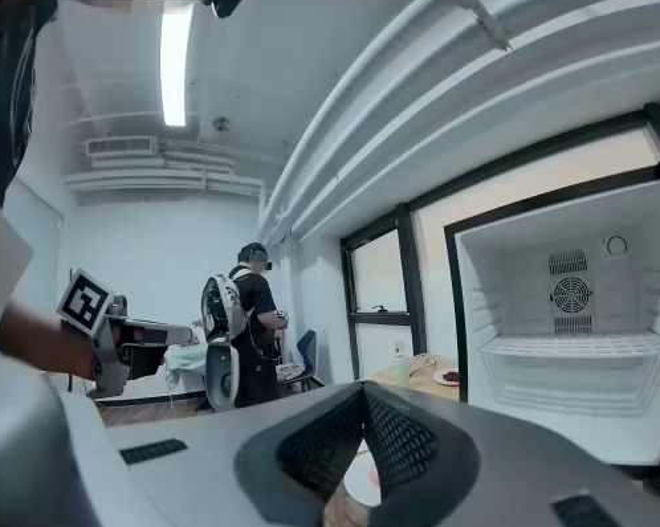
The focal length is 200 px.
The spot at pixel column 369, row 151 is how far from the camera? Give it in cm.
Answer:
~120.3 centimetres
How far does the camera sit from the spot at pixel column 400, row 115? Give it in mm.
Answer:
~905 millimetres
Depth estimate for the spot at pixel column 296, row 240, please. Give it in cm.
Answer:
~272.9 centimetres
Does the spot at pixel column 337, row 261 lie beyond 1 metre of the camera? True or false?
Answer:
True
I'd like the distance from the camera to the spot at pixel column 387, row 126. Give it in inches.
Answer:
~37.8 inches
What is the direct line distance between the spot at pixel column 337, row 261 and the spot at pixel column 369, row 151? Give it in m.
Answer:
~1.224 metres
